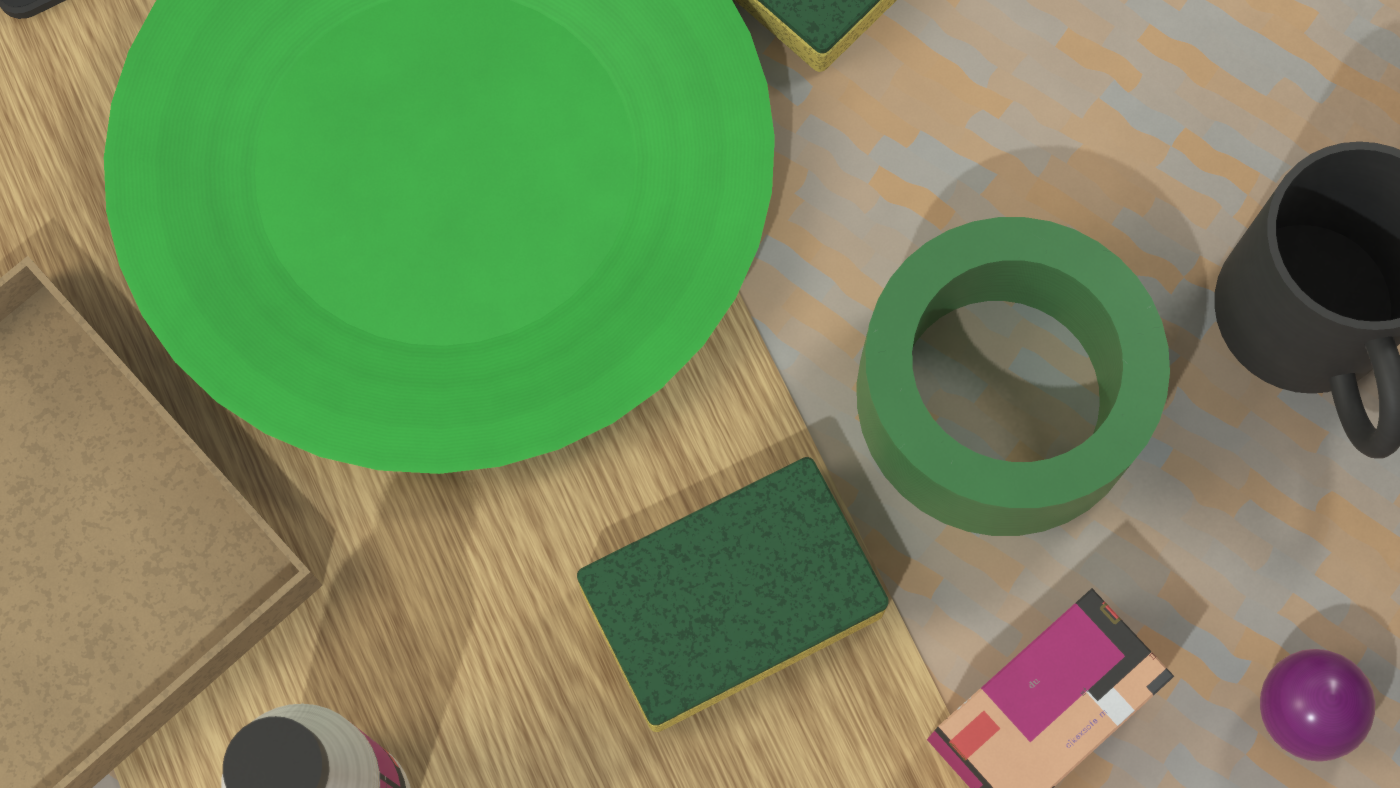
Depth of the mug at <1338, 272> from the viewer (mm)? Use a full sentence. The mug at <1338, 272> has a depth from the camera of 838 millimeters.
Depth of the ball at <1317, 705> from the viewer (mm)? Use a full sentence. The ball at <1317, 705> has a depth from the camera of 758 millimeters.
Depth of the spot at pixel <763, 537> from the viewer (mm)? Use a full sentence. The spot at pixel <763, 537> has a depth from the camera of 786 millimeters.
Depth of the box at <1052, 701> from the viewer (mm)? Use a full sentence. The box at <1052, 701> has a depth from the camera of 754 millimeters.
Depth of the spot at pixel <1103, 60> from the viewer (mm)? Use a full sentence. The spot at pixel <1103, 60> has a depth from the camera of 866 millimeters.
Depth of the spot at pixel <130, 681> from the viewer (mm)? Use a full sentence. The spot at pixel <130, 681> has a depth from the camera of 796 millimeters.
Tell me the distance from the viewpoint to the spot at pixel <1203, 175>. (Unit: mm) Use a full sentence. The image puts the spot at pixel <1203, 175> at a depth of 853 millimeters.
